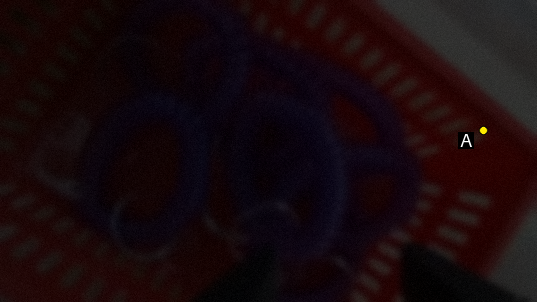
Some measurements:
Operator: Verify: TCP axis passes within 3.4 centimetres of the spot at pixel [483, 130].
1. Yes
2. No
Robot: 2. No
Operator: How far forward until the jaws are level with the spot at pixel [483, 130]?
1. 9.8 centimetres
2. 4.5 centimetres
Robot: 2. 4.5 centimetres
